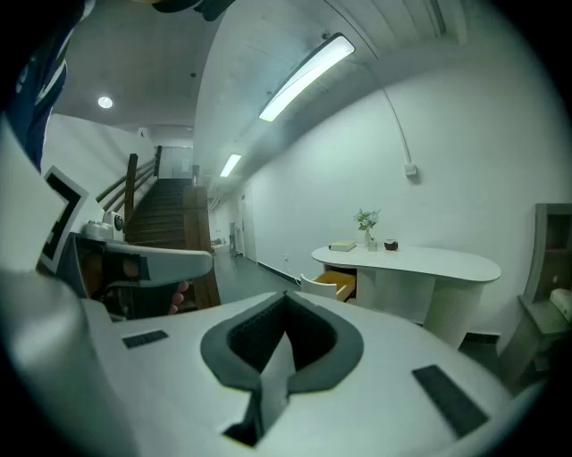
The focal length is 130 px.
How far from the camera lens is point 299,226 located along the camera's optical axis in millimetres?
1878

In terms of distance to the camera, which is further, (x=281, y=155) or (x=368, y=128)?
(x=281, y=155)

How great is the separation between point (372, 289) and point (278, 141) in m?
2.453

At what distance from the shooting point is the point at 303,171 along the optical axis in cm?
172.9

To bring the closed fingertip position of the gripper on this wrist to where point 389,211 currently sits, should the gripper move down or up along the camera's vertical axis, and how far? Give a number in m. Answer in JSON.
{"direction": "up", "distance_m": 0.184}

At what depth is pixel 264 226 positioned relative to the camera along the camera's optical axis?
2772 millimetres

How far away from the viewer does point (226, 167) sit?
102.07 inches

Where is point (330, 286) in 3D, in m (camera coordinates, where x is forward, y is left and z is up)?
(0.603, -0.218, -0.286)

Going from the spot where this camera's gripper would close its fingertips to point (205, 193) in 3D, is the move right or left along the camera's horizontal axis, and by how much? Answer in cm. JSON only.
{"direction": "left", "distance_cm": 53.1}

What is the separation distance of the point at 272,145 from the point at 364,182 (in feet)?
6.246

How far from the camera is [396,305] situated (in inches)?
35.26

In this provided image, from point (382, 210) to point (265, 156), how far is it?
90.97 inches

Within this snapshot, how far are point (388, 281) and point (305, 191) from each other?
1377 mm

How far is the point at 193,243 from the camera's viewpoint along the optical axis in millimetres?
774

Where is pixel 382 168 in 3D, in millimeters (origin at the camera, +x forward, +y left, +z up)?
(954, -828, 501)

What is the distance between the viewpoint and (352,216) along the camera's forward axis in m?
1.240

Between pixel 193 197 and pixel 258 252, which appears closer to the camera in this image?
pixel 193 197

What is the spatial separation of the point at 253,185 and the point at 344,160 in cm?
230.3

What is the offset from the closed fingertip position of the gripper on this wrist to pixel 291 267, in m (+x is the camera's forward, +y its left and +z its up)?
(2.012, -0.117, -0.600)

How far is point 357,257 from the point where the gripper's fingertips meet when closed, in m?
0.839

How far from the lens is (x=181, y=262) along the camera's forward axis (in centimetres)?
10.6

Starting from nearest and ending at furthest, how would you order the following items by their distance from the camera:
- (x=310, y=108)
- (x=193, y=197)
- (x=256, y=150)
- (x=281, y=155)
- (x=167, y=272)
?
1. (x=167, y=272)
2. (x=193, y=197)
3. (x=310, y=108)
4. (x=281, y=155)
5. (x=256, y=150)

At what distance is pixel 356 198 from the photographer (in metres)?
1.189

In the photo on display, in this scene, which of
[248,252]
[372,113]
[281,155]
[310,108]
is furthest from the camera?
[248,252]

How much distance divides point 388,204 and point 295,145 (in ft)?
4.896

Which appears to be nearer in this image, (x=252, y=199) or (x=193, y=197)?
(x=193, y=197)

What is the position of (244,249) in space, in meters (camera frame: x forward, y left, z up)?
(3.979, 1.230, -0.689)
